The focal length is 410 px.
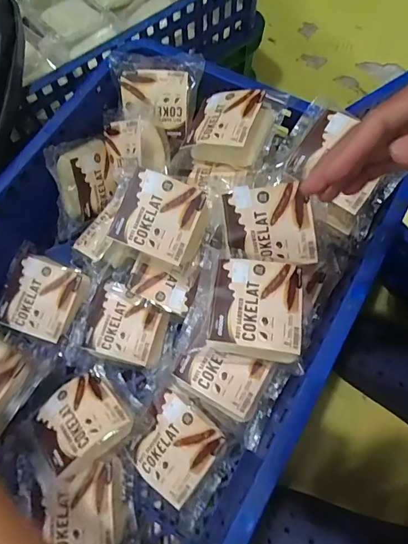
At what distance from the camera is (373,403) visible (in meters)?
0.643

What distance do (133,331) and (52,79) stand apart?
0.359 meters

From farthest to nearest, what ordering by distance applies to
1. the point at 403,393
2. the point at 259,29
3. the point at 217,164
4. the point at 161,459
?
the point at 259,29 > the point at 403,393 > the point at 217,164 > the point at 161,459

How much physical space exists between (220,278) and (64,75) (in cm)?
36.3

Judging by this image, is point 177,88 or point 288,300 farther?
point 177,88

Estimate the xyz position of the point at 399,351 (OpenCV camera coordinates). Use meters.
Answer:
(0.272, 0.109, 0.594)

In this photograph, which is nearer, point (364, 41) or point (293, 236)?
point (293, 236)

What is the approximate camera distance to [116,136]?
520mm

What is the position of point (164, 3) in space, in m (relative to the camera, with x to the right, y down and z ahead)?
(-0.067, -0.454, 0.661)

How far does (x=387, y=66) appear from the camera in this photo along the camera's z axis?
86.9cm

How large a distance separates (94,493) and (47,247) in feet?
1.030

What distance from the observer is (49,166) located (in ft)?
1.627

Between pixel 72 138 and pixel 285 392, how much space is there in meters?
0.436

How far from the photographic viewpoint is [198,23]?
61.9 cm

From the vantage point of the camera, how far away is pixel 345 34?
0.930 metres

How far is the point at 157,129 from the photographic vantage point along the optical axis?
0.523 m

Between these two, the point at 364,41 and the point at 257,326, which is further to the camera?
the point at 364,41

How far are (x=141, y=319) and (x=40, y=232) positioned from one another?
188mm

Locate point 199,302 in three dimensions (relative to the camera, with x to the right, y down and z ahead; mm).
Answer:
(-5, 31, 437)

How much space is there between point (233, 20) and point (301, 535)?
75.8 centimetres

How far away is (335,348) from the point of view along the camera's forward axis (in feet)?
1.326

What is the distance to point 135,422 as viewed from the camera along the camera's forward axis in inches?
18.15

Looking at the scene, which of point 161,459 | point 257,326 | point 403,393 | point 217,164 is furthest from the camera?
point 403,393
